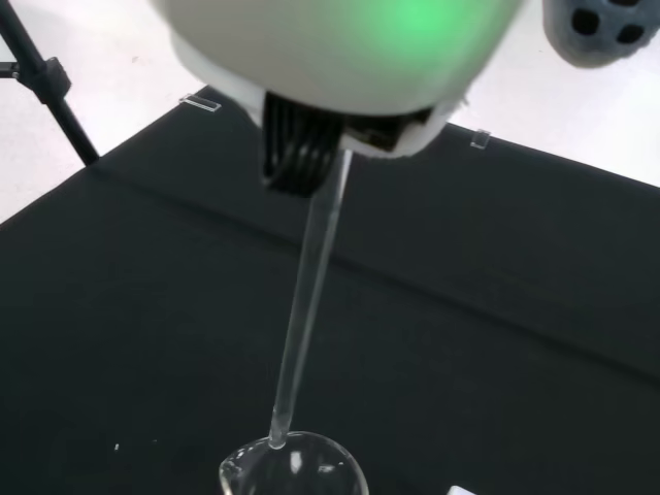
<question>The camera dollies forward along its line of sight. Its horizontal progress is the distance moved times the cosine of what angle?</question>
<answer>39°</answer>
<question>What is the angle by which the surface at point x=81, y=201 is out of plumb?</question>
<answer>90°</answer>
